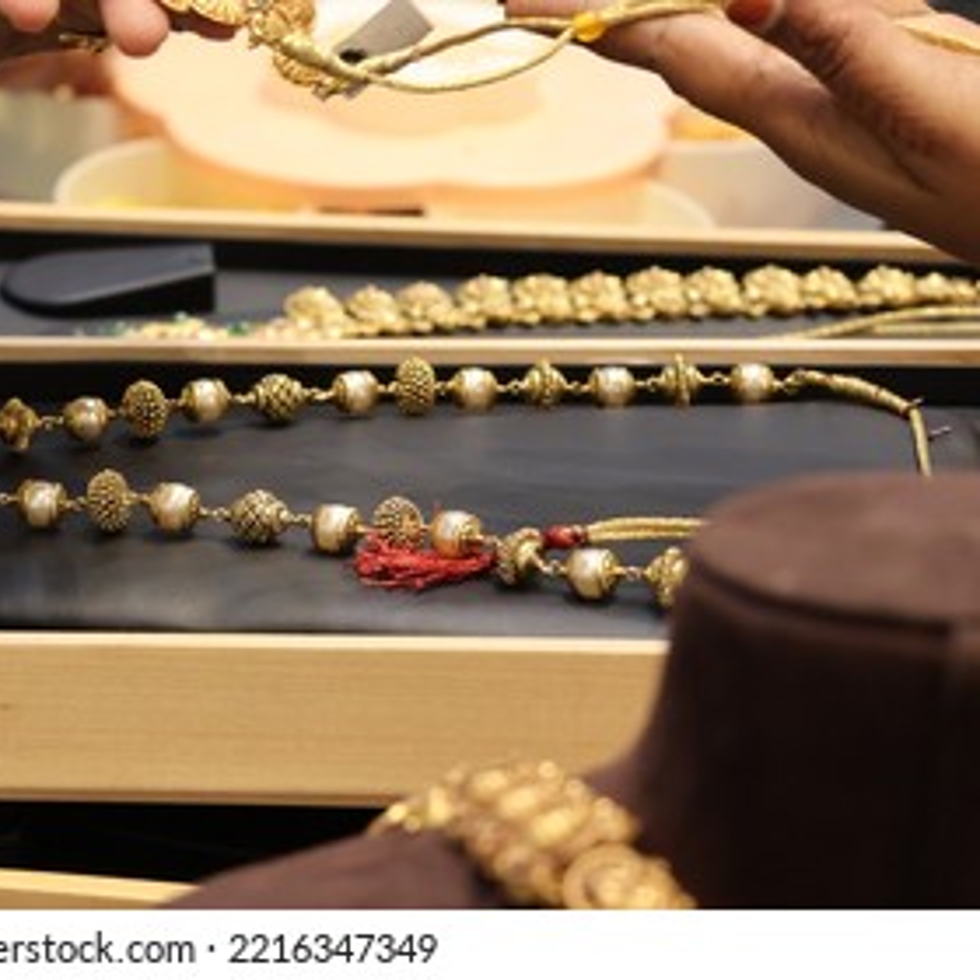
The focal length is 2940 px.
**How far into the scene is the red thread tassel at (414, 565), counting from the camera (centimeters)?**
70.5 centimeters

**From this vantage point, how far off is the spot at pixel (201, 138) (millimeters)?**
1041 millimeters

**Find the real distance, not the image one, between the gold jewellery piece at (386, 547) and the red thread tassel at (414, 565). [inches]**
0.4 inches

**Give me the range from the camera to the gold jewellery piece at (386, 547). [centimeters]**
71.2 centimeters

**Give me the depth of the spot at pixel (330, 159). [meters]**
1.032 meters

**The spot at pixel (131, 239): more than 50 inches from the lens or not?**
No

